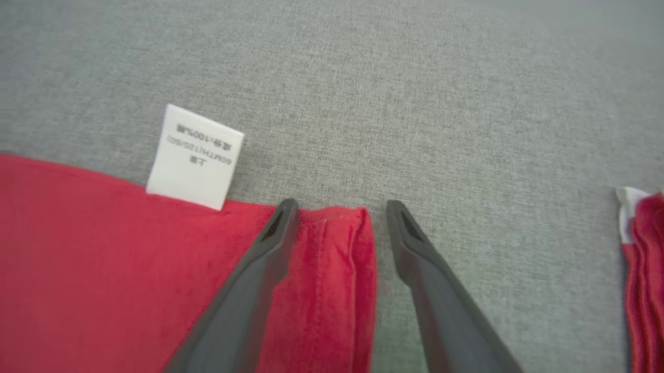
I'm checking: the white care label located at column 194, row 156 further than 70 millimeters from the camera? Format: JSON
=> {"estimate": true}
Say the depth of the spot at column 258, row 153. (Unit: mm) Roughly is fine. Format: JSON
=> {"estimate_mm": 115}
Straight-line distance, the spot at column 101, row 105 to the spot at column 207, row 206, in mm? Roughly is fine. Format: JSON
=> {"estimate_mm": 79}
